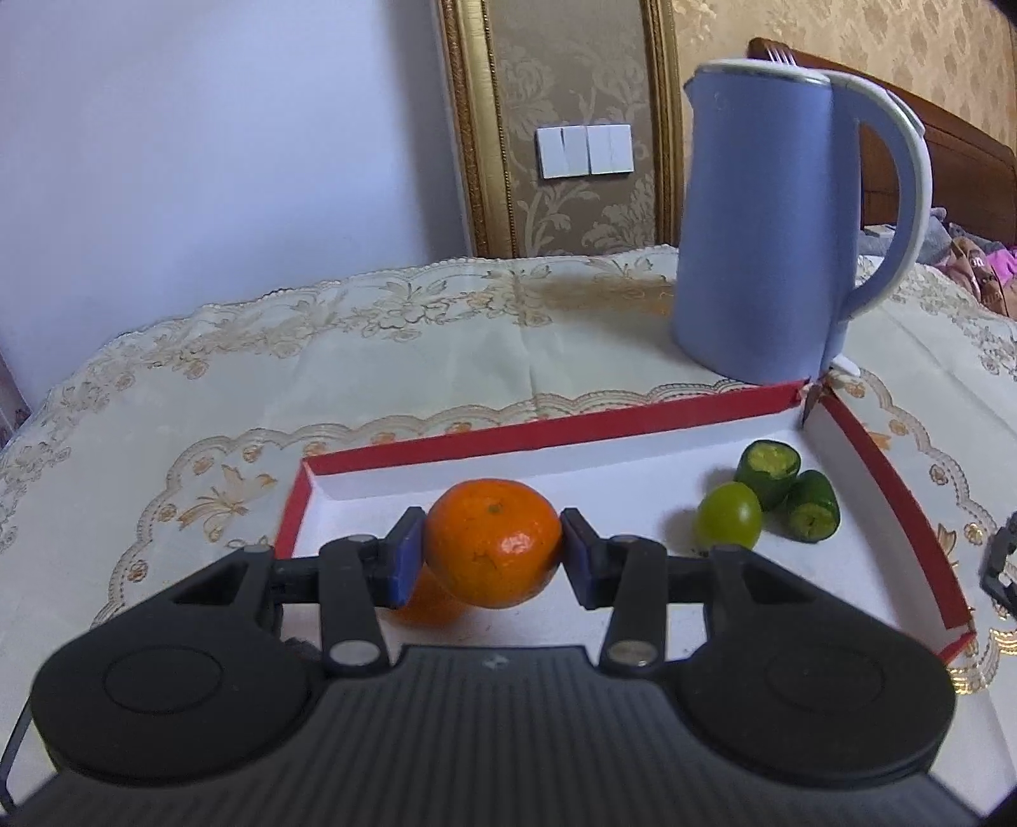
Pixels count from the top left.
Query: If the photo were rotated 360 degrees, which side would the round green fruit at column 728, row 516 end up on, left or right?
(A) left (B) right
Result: B
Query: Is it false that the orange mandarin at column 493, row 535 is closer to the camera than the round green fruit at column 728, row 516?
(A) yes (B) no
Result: B
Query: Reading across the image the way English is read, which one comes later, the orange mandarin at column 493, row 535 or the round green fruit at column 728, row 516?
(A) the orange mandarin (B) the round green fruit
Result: B
